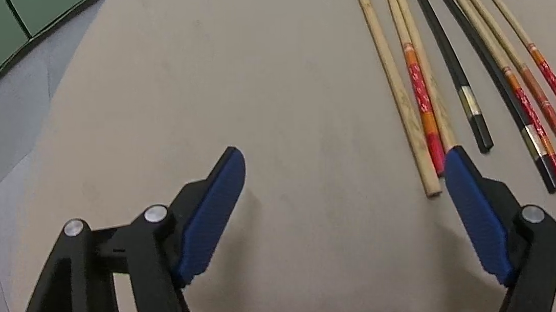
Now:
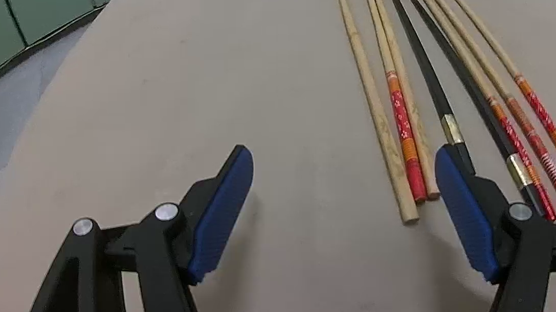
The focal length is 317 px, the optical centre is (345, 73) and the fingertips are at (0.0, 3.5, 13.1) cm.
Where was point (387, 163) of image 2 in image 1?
[408, 137]
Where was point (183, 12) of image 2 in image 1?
out of view
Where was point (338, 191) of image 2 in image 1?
[362, 168]
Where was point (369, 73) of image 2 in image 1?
[385, 46]
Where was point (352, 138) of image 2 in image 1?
[371, 113]
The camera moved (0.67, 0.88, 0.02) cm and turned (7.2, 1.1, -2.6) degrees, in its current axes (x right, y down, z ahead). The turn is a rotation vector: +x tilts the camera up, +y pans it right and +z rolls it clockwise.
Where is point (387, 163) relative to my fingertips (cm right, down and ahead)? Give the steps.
Same point in image 1: (408, 137)
Lens distortion: small
Without the rotation = (408, 137) rotated by (-7.2, -1.1, 2.6) degrees = (400, 182)
Shift in y = 182 − 163 = 19 px
Pixels from centre = 182 − 73 = 109 px
Depth = (focal length × move down − pixels from centre × move ahead) / shift = (317 × 0.88 − 109 × 0.02) / 19 = (278.96 − 2.18) / 19 = 276.78 / 19 = 14.6 cm
Right of the camera ≈ 2.0 cm
Down from the camera ≈ 4.3 cm
From the fingertips = (right, down, depth) − fingertips = (2.0, 4.3, 14.6) − (0.0, 3.5, 13.1) = (2.0, 0.8, 1.5) cm
Would closing now pinch that exact spot? maybe
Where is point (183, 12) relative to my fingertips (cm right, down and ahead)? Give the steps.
Same point in image 1: out of view, so can't triangulate
Depth by eye ≈ 25.4 cm
Right of the camera ≈ -14.5 cm
Down from the camera ≈ -5.5 cm
From the fingertips = (right, down, depth) − fingertips = (-14.5, -5.5, 25.4) − (0.0, 3.5, 13.1) = (-14.5, -9.0, 12.3) cm
Would closing now pinch that exact spot? no
